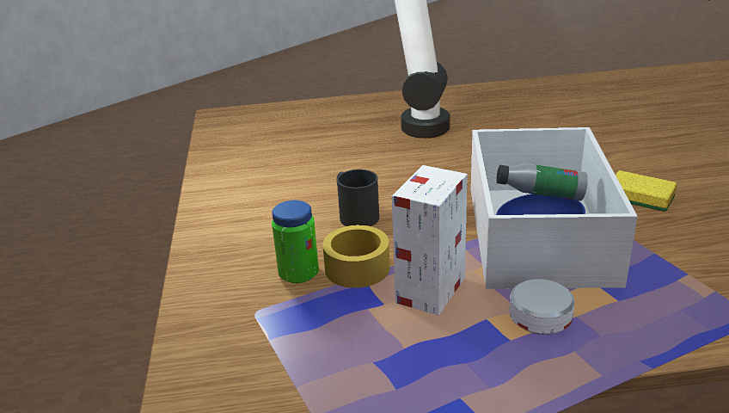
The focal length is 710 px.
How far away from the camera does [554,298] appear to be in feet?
3.140

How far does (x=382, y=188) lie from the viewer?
1322 millimetres

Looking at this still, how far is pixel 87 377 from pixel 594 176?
1486 mm

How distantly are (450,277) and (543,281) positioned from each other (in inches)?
5.06

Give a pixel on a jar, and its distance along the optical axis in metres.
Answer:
[295,241], 1.032 metres

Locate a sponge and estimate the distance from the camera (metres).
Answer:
[647,190], 1.214 metres

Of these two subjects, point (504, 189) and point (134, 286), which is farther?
point (134, 286)

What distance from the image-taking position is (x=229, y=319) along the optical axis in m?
1.008

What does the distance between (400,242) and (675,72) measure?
115.5cm

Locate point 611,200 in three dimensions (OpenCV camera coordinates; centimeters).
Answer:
(37.0, -0.8, 106.5)

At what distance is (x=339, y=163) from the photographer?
142.2 cm

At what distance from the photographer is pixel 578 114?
1.576 meters

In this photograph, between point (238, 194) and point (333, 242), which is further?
point (238, 194)

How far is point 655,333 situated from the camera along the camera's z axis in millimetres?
938

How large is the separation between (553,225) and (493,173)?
0.304m

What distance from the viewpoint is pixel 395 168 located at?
1.393 meters

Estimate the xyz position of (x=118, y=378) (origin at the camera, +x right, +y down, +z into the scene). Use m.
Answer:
(-0.677, 0.471, 1.953)

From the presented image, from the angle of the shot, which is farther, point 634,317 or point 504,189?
point 504,189

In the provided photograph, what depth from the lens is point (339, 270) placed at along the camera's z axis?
41.30 inches

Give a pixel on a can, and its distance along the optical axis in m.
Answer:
(542, 306), 0.942 m
